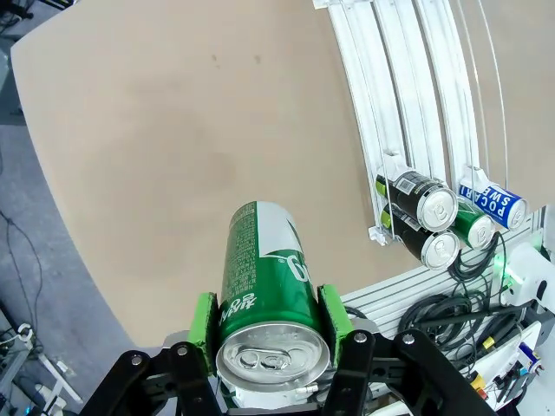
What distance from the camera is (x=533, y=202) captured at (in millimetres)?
532

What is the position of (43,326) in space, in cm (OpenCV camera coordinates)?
(-146.6, 72.5, 149.4)

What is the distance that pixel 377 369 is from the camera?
100 millimetres

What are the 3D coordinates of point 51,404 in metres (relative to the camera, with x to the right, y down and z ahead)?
(-1.524, 1.308, 1.424)

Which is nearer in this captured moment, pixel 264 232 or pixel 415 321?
pixel 264 232

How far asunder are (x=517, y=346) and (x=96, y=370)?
7.516 ft

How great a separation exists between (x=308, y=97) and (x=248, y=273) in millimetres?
330

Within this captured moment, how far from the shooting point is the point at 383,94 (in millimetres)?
415

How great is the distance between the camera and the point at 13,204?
1236 millimetres

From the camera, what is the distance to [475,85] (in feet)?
1.409

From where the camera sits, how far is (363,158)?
0.452m

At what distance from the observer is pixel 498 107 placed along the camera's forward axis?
448 millimetres

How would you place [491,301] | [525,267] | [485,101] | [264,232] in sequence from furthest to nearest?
[491,301]
[525,267]
[485,101]
[264,232]

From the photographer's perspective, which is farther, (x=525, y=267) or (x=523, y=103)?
(x=525, y=267)

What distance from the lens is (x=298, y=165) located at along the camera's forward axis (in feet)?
1.462

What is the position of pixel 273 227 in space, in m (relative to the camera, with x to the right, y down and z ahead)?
(-0.002, 0.009, 0.183)

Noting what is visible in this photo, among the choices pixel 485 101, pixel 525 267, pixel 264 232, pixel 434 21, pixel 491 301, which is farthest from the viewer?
pixel 491 301

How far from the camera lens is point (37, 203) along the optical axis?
1.254 meters

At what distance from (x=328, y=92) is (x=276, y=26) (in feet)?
0.386

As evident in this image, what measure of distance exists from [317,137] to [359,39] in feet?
0.513

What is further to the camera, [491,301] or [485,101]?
[491,301]

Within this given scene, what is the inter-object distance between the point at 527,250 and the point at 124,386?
102.0cm

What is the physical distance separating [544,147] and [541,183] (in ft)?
0.266
